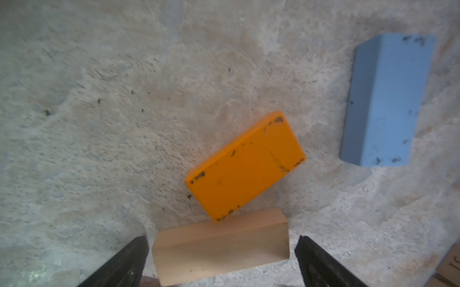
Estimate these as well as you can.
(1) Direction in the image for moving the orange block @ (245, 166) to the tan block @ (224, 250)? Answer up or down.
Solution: down
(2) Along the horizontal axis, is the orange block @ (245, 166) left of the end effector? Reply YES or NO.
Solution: NO
